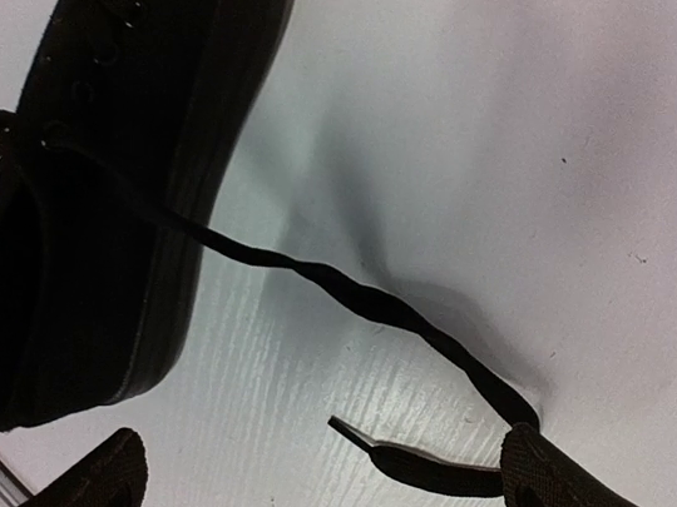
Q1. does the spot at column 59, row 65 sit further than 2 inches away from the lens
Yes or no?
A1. Yes.

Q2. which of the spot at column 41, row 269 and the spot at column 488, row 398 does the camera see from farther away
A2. spot at column 488, row 398

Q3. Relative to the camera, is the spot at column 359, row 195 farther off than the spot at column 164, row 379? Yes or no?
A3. No.

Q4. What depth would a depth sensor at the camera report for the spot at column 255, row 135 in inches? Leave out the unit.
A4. 5.8

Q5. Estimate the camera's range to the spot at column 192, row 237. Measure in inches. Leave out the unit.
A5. 5.8

